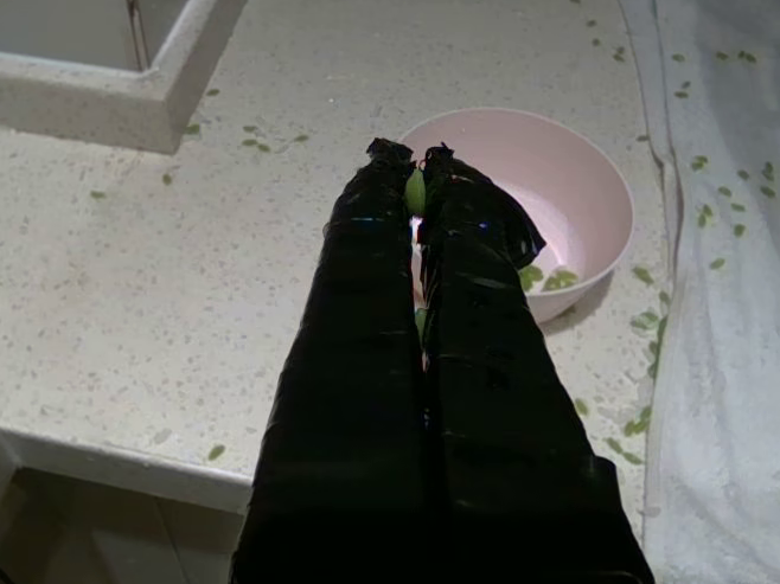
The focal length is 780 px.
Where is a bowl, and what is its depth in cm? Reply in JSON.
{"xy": [545, 164], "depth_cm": 39.9}
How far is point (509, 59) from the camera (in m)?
0.499
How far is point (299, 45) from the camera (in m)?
0.497
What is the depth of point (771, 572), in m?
0.293
